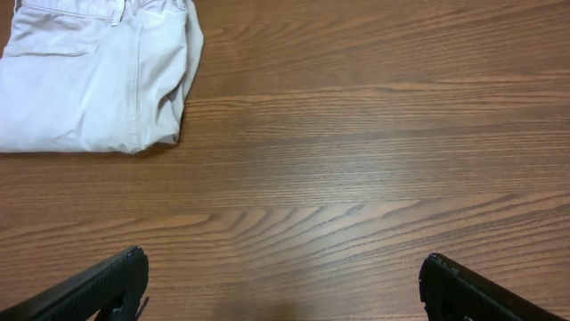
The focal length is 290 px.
Measured from the camera, point 373,203 is 34.5 centimetres away.
Between point 248,86 and point 85,125, the lens is nearest to point 85,125.
From where the picture was taken, point 254,211 is about 35.0 centimetres away.
Between point 113,184 and point 248,86, the distance is 21.9 centimetres.
From the lens, point 285,139 is about 37.7 centimetres away.
The estimated depth of point 254,149 from the camera is 37.5 centimetres.
The distance separating point 373,203 and point 85,125 is roughly 35.5 centimetres.
The real-world distance between point 254,211 and point 254,149 is approximately 8.1 centimetres.
